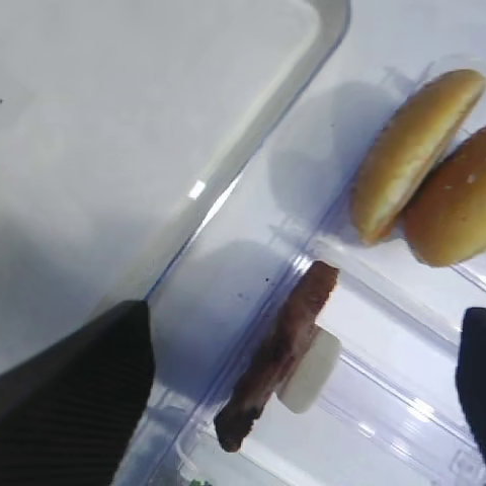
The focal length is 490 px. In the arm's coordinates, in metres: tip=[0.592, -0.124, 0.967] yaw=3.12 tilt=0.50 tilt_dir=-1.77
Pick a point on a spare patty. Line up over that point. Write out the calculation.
Spare patty: at (280, 354)
Going straight down, the gripper lands at: (291, 311)
Error right in the picture ≈ -0.005 m
Error up in the picture ≈ -0.016 m
Picture right, in the arm's axes = (cos(yaw), sin(yaw)) = (cos(3.12), sin(3.12)) = (-1.000, 0.022)
Picture up, in the arm's axes = (-sin(yaw), cos(yaw)) = (-0.022, -1.000)
Move = error right · picture right + error up · picture up = -0.005 · (-1.000, 0.022) + (-0.016) · (-0.022, -1.000) = (0.005, 0.016) m
New position = tip + move = (0.592, -0.124) + (0.005, 0.016) = (0.597, -0.108) m
Distance to move = √(0.005² + 0.016²) = 0.017 m
Already lined up (within 0.02 m)? 0.017 < 0.02, so yes
